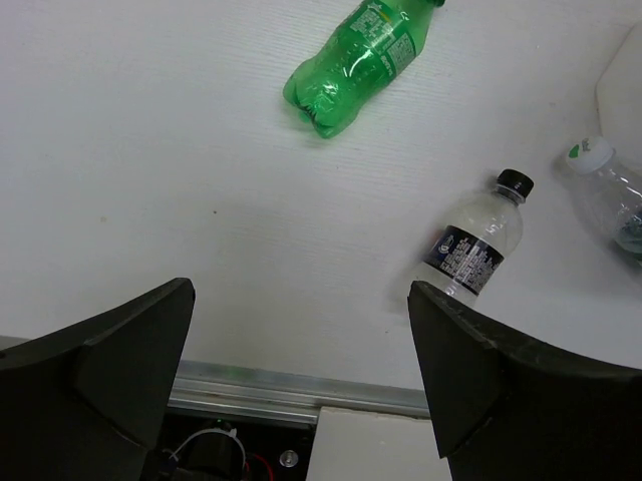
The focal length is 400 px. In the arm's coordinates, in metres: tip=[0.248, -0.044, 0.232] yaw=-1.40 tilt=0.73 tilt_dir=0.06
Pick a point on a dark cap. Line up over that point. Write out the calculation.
Dark cap: at (512, 179)
Spot straight below the gripper: (286, 223)
Gap right in the picture ≈ 0.194 m
Gap up in the picture ≈ 0.042 m
Picture right, in the arm's axes = (cos(yaw), sin(yaw)) = (cos(-1.40), sin(-1.40)) = (0.170, -0.985)
Picture up, in the arm's axes = (-sin(yaw), cos(yaw)) = (0.985, 0.170)
Move = gap right · picture right + gap up · picture up = 0.194 · (0.170, -0.985) + 0.042 · (0.985, 0.170) = (0.074, -0.184) m
New position = tip + move = (0.248, -0.044) + (0.074, -0.184) = (0.322, -0.228) m
Length of the move = √(0.074² + (-0.184)²) = 0.198 m
Lined up already (within 0.02 m)? 0.198 ≥ 0.02, so no
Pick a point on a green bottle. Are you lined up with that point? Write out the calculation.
Green bottle: at (379, 39)
Spot straight below the gripper: (286, 223)
Gap right in the picture ≈ 0.067 m
Gap up in the picture ≈ 0.144 m
Picture right, in the arm's axes = (cos(yaw), sin(yaw)) = (cos(-1.40), sin(-1.40)) = (0.170, -0.985)
Picture up, in the arm's axes = (-sin(yaw), cos(yaw)) = (0.985, 0.170)
Move = gap right · picture right + gap up · picture up = 0.067 · (0.170, -0.985) + 0.144 · (0.985, 0.170) = (0.153, -0.042) m
New position = tip + move = (0.248, -0.044) + (0.153, -0.042) = (0.401, -0.086) m
Length of the move = √(0.153² + (-0.042)²) = 0.159 m
Lined up (within 0.02 m)? 0.159 ≥ 0.02, so no
